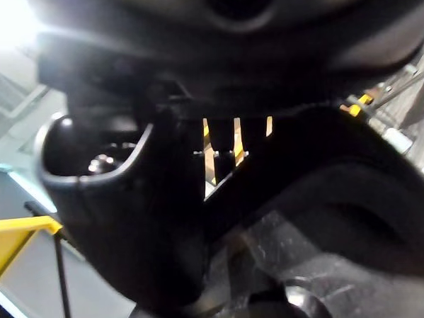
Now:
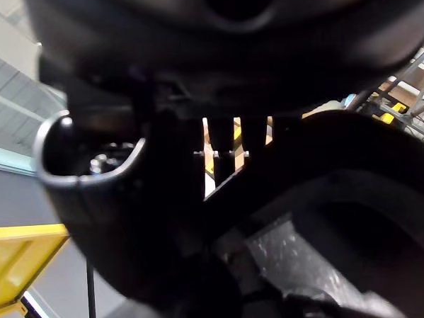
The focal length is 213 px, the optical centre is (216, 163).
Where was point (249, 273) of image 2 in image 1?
moved
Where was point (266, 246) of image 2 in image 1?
moved
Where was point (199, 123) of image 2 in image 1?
on the gripper
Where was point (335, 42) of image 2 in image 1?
on the gripper
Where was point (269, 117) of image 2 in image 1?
on the gripper
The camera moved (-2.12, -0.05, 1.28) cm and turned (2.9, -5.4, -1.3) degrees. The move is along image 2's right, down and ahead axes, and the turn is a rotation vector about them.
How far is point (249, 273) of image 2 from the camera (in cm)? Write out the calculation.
Same point in image 1: it moved, so can't triangulate
Depth by eye ≈ 6.8 cm
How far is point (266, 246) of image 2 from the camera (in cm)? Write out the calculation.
Same point in image 1: it moved, so can't triangulate
Depth by eye ≈ 6.9 cm
